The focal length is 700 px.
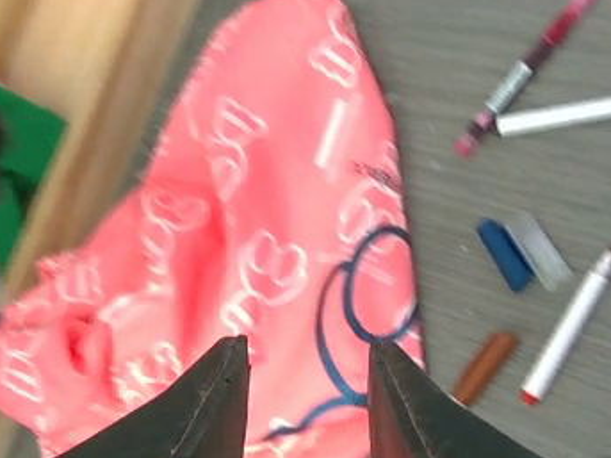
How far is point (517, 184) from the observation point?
0.375 meters

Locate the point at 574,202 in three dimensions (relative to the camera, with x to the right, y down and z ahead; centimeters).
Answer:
(13.8, -1.3, 35.6)

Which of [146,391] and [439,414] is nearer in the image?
[439,414]

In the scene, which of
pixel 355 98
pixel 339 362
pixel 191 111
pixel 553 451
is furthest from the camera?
pixel 191 111

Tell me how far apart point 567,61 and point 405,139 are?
0.325 feet

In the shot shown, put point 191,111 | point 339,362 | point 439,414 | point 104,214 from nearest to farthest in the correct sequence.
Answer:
point 439,414 < point 339,362 < point 191,111 < point 104,214

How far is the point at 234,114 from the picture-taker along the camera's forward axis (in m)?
0.428

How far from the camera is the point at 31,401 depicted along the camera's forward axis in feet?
1.386

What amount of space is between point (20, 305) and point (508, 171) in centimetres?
31.1

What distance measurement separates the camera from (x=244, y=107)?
0.430m

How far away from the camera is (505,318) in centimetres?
35.6

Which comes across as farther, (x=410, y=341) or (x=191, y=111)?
(x=191, y=111)

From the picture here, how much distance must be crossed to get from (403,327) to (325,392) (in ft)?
0.180

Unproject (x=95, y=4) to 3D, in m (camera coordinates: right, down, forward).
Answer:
(-0.185, -0.197, 0.630)

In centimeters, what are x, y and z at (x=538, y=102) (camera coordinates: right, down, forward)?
(12.8, -6.9, 38.4)

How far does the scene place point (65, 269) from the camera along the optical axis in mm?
449

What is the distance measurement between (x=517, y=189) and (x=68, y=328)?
0.268 meters

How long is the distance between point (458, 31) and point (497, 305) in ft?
0.562

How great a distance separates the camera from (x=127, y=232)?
1.436 feet

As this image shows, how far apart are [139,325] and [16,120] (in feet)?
0.814

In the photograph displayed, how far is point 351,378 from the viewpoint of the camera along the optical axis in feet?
1.169

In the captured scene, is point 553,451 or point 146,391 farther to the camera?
point 146,391

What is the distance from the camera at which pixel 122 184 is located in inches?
21.57
